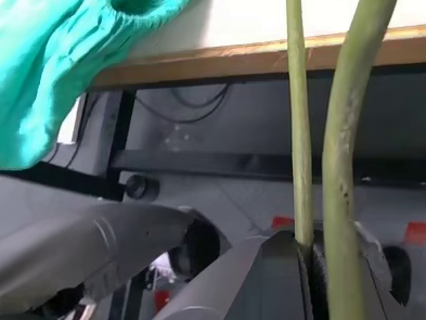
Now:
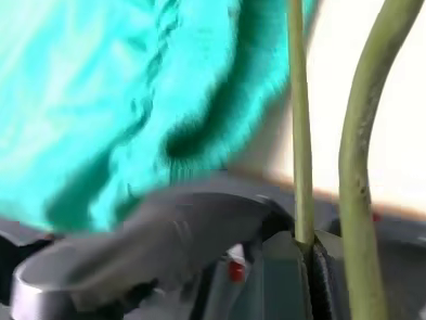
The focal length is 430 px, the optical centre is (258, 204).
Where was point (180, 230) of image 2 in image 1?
[104, 234]
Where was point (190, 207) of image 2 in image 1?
[111, 213]
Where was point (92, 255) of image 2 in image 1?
[9, 262]
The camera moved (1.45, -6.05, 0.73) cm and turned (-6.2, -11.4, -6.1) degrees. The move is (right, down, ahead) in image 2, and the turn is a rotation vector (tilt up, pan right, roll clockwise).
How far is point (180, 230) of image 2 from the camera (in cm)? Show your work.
Match in image 1: (104, 234)
Lens distortion: small
Corrected for the turn = (104, 234) rotated by (6.2, 11.4, 6.1) degrees = (195, 176)
Parallax in y = 176 − 230 = -54 px
Pixels from centre = 176 − 204 = -28 px
Depth = (focal length × move down − pixels from centre × move ahead) ÷ parallax = (430 × (-6.05) − (-28) × 0.73) ÷ (-54) = (-2601.5 − (-20.44)) ÷ (-54) = -2581.06 ÷ (-54) = 47.8 cm
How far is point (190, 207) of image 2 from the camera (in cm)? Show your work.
Match in image 1: (111, 213)
Lens distortion: small
Corrected for the turn = (111, 213) rotated by (6.2, 11.4, 6.1) degrees = (203, 156)
Parallax in y = 156 − 207 = -51 px
Pixels from centre = 156 − 204 = -48 px
Depth = (focal length × move down − pixels from centre × move ahead) ÷ parallax = (430 × (-6.05) − (-48) × 0.73) ÷ (-51) = (-2601.5 − (-35.04)) ÷ (-51) = -2566.46 ÷ (-51) = 50.3 cm
